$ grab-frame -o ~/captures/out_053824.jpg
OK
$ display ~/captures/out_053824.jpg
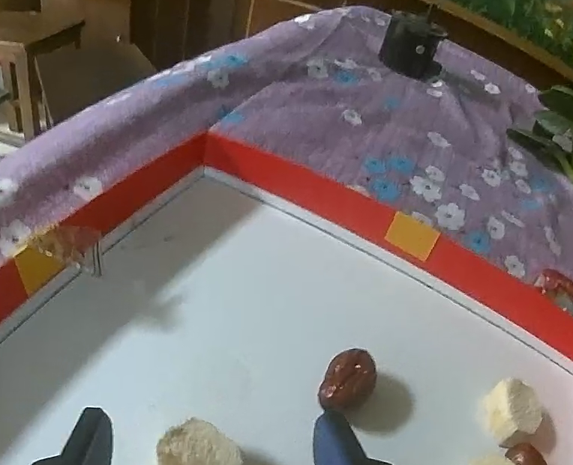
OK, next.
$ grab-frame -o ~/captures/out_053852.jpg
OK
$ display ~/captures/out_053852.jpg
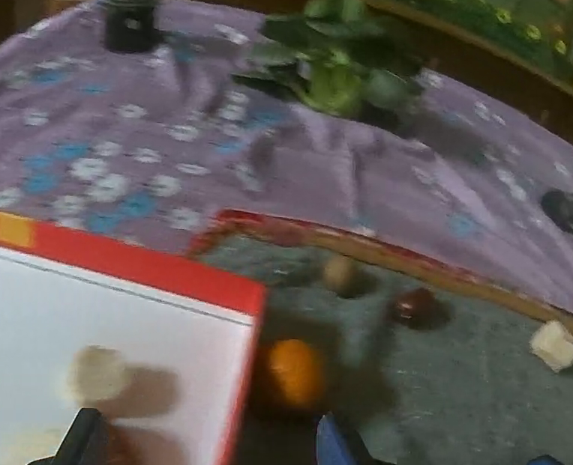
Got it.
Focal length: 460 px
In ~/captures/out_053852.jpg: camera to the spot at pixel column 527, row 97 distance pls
131.1 centimeters
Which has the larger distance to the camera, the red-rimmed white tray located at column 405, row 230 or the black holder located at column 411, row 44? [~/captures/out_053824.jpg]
the black holder
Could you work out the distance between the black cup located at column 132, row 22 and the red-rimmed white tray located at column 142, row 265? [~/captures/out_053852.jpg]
34.9 centimeters
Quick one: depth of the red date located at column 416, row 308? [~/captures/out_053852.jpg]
25.3 centimeters
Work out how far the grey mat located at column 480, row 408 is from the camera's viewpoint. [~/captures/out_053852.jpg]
23.3 centimeters
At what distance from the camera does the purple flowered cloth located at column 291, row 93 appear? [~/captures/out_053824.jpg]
37.3 centimeters
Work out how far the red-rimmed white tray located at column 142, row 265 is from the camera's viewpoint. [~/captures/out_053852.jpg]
21.4 centimeters
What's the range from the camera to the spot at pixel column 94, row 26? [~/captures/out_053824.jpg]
134.9 centimeters
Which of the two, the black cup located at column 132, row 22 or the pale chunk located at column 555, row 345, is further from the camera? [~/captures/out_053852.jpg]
the black cup
